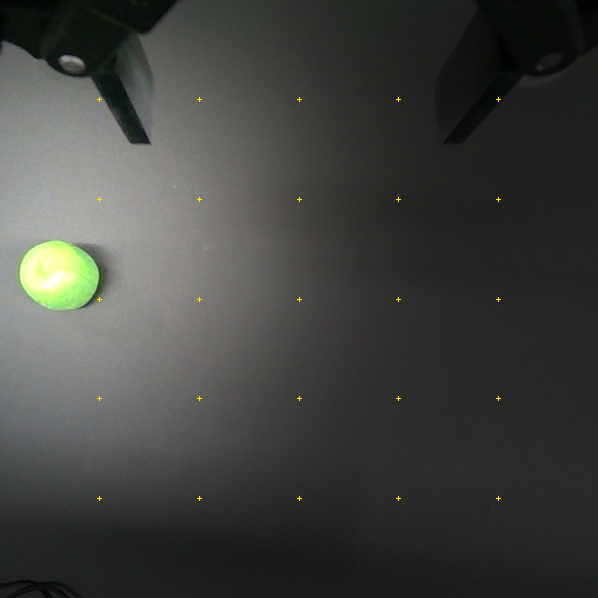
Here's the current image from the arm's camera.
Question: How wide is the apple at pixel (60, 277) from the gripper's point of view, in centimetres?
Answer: 8.0 centimeters

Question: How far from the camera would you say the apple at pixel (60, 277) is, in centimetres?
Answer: 48.0 centimeters

